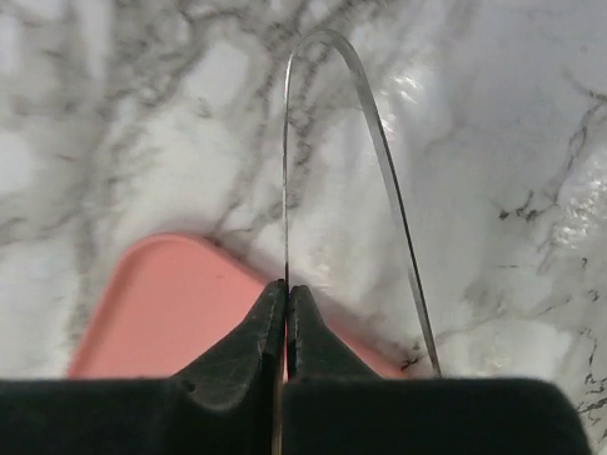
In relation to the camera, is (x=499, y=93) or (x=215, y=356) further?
(x=499, y=93)

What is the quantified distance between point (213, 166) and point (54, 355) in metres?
0.14

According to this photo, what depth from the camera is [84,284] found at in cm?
24.8

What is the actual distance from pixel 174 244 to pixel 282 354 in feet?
0.46

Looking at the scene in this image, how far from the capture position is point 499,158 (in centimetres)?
18.7

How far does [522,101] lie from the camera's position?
0.595ft

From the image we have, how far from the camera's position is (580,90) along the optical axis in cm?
17.5

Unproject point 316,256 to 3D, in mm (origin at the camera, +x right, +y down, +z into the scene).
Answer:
(5, 13, 213)

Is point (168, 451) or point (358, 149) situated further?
point (358, 149)

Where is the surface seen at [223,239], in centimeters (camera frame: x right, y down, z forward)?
(-3.6, 0.5, 22.3)

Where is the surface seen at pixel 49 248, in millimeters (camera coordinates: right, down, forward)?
(-129, 11, 249)

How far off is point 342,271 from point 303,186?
4.0 cm

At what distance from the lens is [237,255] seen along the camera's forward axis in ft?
0.73

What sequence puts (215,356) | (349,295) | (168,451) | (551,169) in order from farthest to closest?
1. (349,295)
2. (551,169)
3. (215,356)
4. (168,451)

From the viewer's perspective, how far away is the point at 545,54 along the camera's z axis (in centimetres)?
17.7

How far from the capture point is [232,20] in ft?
0.67

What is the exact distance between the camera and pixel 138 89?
0.725 ft

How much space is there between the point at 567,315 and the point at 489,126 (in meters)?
0.08

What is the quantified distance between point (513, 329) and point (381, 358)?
2.21 inches

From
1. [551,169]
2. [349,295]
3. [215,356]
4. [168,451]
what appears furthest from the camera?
[349,295]

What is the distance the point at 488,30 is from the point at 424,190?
0.06m

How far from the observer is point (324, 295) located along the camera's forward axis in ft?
0.70

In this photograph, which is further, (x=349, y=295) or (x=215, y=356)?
(x=349, y=295)
